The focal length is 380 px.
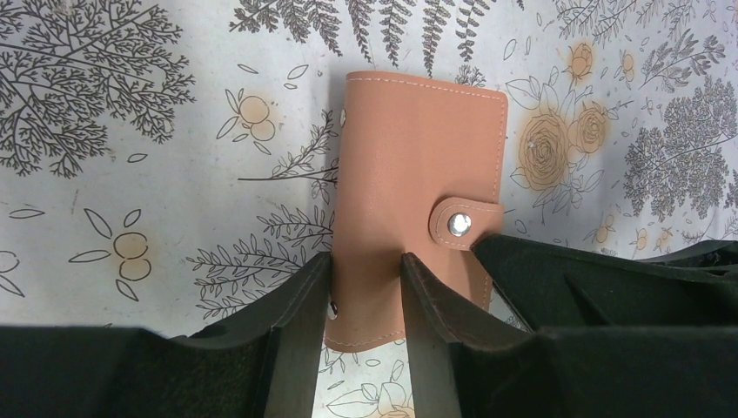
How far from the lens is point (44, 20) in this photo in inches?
4.14

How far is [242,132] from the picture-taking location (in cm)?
13.3

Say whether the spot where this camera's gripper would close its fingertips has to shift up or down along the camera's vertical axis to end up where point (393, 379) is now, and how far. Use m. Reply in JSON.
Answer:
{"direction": "down", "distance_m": 0.060}

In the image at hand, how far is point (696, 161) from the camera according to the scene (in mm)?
280

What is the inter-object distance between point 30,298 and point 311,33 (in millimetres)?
126

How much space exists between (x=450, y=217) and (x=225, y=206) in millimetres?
86

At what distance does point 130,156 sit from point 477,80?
14.7 centimetres

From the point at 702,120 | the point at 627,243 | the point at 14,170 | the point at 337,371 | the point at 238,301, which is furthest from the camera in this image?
the point at 702,120

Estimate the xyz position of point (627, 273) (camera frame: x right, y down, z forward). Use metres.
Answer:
(0.097, 0.023, 0.141)

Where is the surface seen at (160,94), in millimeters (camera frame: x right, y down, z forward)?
(-68, -38, 120)

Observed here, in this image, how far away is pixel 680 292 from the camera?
136 mm

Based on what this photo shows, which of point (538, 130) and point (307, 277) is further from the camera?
point (538, 130)

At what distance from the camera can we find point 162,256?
0.412 ft

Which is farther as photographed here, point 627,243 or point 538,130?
point 627,243

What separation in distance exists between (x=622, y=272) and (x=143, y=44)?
0.18 metres

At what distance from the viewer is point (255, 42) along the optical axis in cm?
13.1

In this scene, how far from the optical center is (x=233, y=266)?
0.449 feet

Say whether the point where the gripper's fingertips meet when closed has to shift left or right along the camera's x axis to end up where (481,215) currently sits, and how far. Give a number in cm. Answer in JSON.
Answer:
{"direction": "right", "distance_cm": 4.9}

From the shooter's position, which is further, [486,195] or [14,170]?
[486,195]

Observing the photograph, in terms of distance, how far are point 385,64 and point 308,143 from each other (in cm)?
4.7

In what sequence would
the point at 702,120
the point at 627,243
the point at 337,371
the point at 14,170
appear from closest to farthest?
the point at 14,170, the point at 337,371, the point at 627,243, the point at 702,120

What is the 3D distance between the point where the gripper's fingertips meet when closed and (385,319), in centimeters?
2.6

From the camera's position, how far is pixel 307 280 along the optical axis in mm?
110

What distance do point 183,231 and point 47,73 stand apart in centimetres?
5.9

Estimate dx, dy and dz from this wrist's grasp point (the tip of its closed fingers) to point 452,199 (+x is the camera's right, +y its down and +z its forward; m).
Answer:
(0.035, -0.024, 0.003)

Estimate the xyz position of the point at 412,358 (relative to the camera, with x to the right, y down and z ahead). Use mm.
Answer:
(13, 44, 112)

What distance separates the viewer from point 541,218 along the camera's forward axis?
20.9cm
